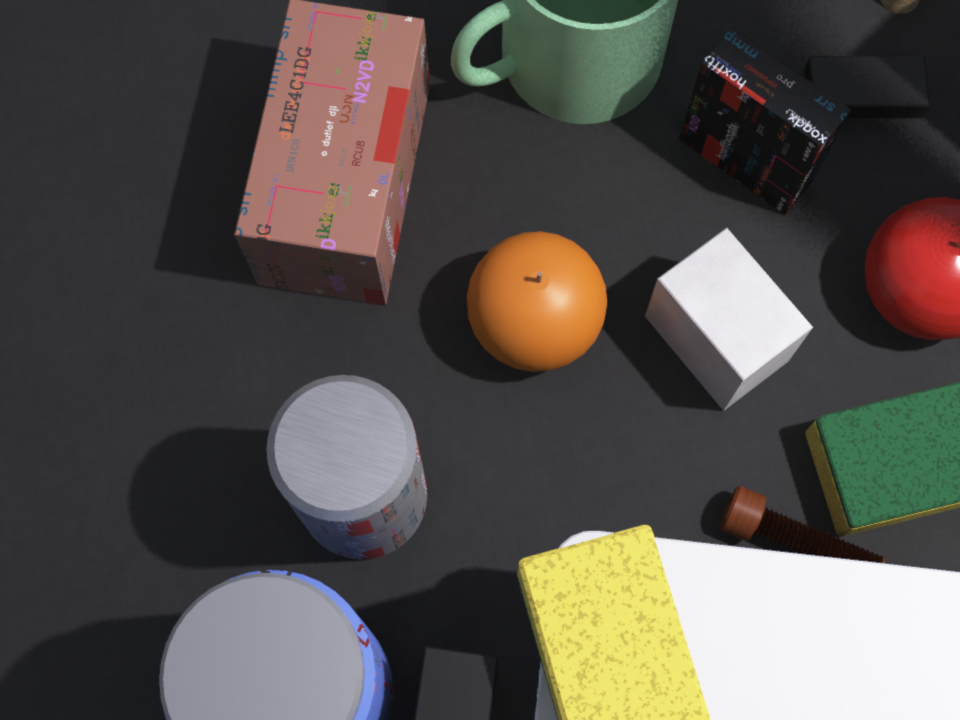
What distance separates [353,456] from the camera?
63.1 cm

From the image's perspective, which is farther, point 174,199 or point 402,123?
point 174,199

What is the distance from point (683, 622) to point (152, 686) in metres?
0.273

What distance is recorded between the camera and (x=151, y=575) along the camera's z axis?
0.739 m

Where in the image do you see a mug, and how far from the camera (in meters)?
(572, 53), 0.732 meters

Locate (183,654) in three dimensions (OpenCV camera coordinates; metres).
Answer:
(-0.120, 0.119, 0.585)

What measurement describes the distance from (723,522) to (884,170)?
224 millimetres

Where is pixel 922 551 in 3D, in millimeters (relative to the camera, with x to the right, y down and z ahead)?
(227, 98, 740)

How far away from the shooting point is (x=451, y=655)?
0.632 meters

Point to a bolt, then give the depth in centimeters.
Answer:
[784, 529], 72.6 centimeters

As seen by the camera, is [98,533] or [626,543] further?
[98,533]

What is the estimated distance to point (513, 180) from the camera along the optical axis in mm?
798

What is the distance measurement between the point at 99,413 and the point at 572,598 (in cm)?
29.8

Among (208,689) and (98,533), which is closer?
(208,689)

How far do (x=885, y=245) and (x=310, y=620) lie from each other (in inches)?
13.80

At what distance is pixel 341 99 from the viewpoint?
0.728m

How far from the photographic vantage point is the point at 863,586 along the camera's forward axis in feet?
2.094

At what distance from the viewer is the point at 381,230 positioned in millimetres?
712

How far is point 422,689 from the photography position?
628 millimetres
